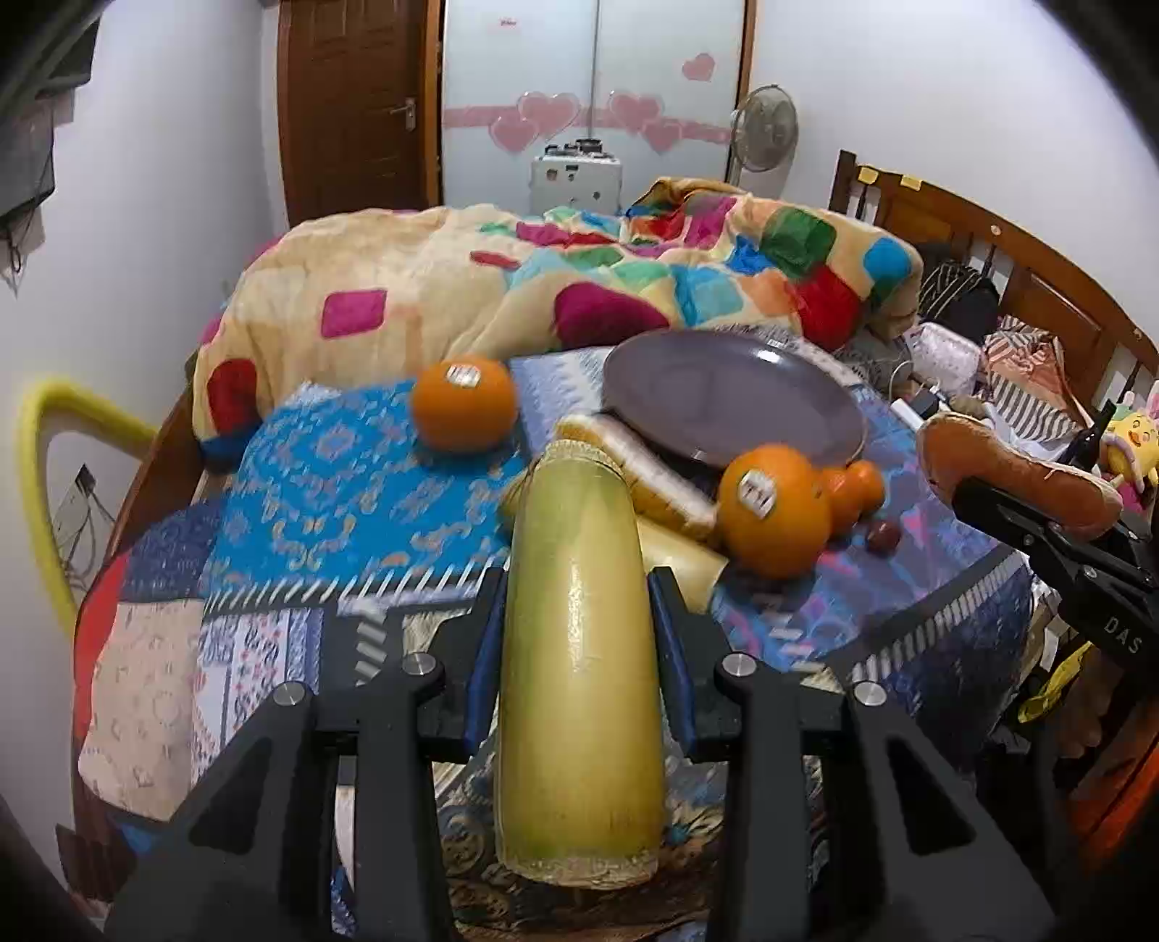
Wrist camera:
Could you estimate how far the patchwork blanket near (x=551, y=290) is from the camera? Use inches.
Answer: 19.8 in
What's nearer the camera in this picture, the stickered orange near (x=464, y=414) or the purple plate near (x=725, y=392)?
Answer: the stickered orange
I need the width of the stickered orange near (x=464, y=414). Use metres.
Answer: 0.062 m
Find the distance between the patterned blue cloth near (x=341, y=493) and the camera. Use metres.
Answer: 0.239 m
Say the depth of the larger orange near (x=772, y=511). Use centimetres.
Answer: 17.2 cm
